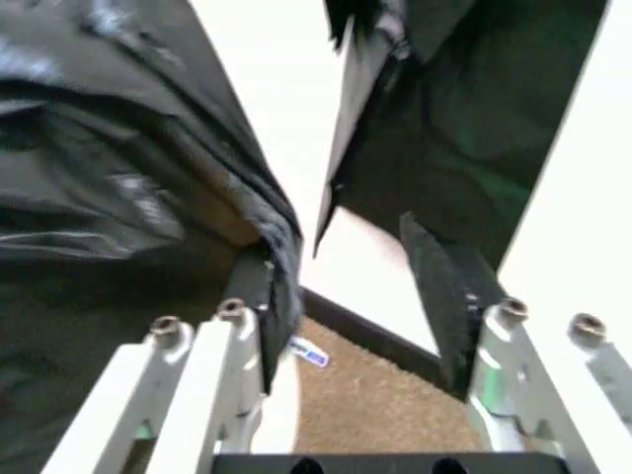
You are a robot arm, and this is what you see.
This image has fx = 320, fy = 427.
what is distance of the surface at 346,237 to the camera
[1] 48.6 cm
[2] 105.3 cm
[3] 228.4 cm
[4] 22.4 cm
[1]

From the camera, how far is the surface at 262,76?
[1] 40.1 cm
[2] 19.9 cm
[1]

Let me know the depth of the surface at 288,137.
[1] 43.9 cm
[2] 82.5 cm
[1]

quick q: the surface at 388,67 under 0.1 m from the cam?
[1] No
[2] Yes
[1]

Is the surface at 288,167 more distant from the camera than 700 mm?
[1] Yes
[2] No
[2]

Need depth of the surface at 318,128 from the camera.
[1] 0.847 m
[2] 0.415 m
[2]

